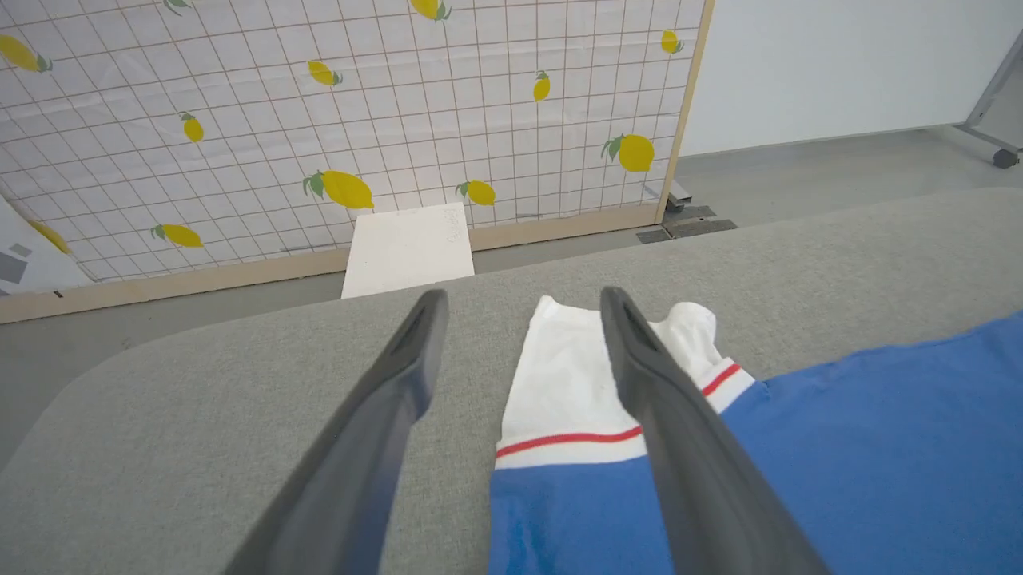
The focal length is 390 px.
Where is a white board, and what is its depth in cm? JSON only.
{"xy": [410, 242], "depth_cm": 73.3}
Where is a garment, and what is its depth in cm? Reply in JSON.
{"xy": [879, 434], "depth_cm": 21.0}
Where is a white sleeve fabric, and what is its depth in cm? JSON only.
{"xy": [566, 424], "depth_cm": 22.7}
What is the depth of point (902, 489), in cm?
18.9
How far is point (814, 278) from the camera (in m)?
0.31
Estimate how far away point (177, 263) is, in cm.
79.5
